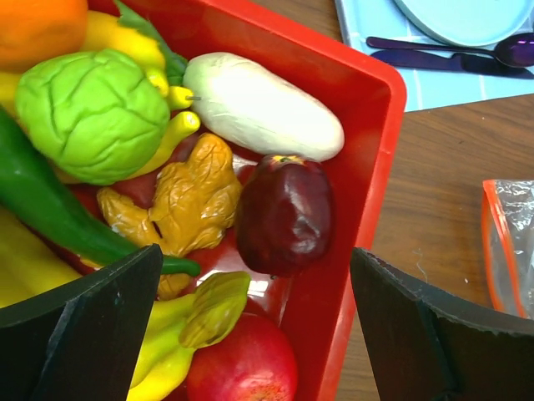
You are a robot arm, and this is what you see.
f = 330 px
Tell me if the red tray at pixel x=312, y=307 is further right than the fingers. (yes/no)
yes
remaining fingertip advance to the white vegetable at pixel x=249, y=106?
11 cm
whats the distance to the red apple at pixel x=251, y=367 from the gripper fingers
10 cm
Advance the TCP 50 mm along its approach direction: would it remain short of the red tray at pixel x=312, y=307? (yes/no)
no
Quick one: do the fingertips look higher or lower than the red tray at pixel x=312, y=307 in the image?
higher
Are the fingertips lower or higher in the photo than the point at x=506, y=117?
lower
